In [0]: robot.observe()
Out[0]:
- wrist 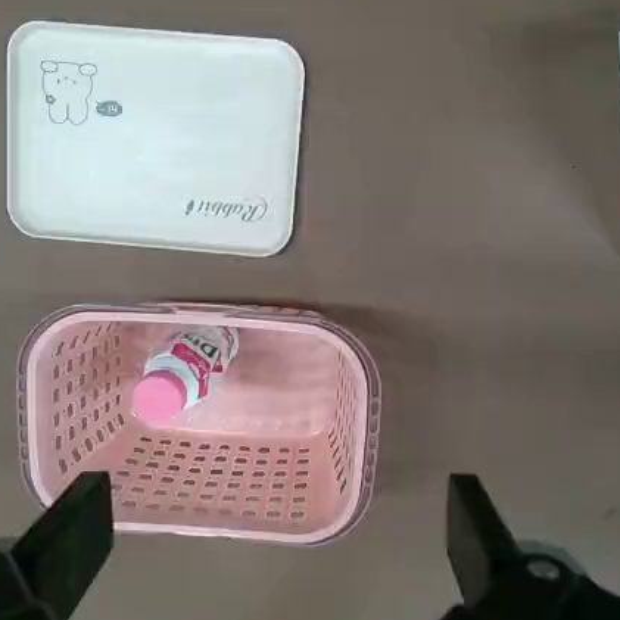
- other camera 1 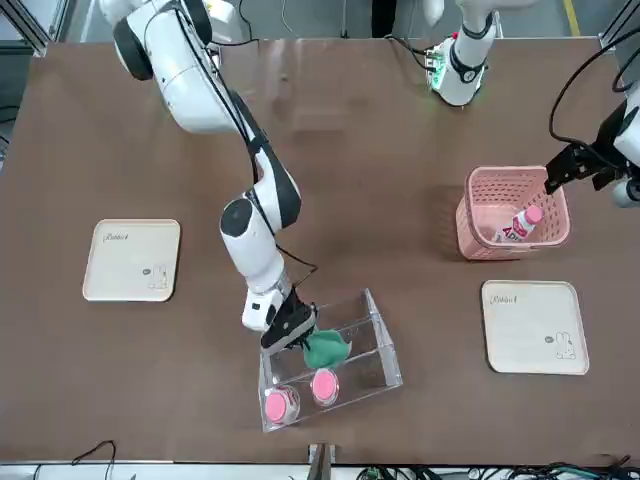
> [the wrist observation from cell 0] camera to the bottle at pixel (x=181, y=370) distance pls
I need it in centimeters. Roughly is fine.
46 cm.
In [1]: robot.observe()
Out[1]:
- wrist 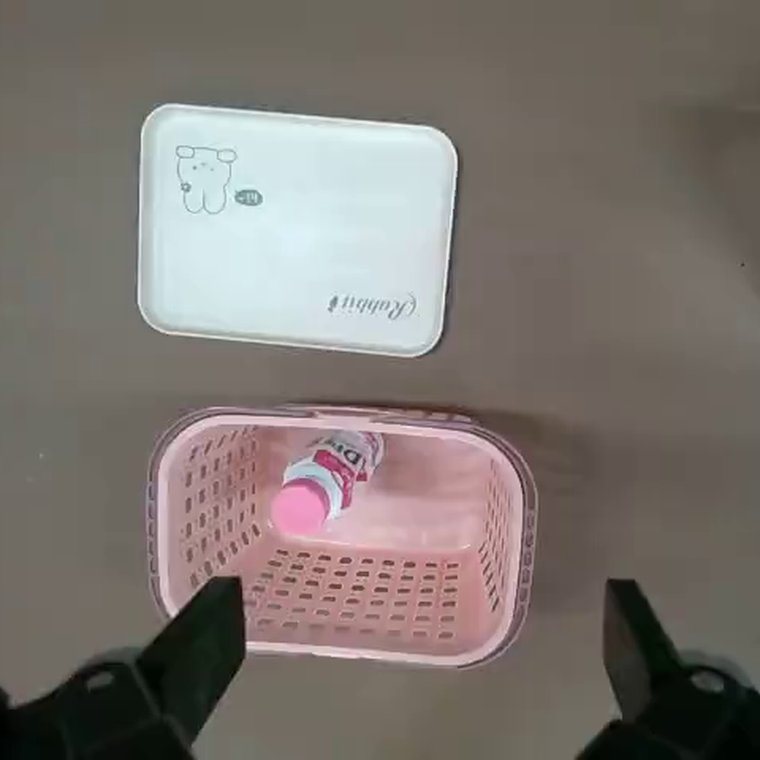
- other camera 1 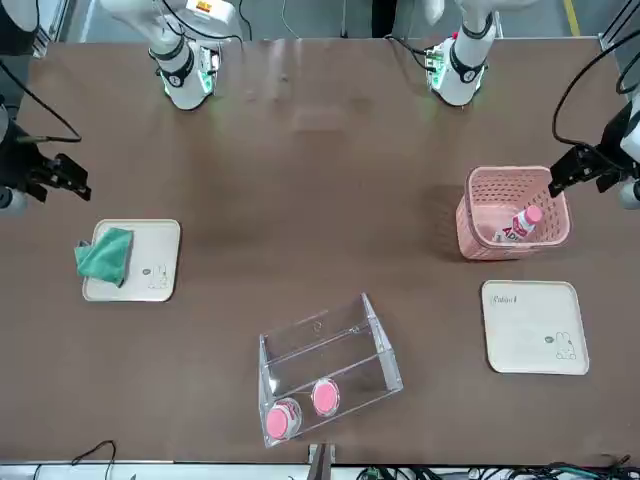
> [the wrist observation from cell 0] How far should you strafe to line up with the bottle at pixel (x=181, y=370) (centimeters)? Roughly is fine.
Left: 10 cm.
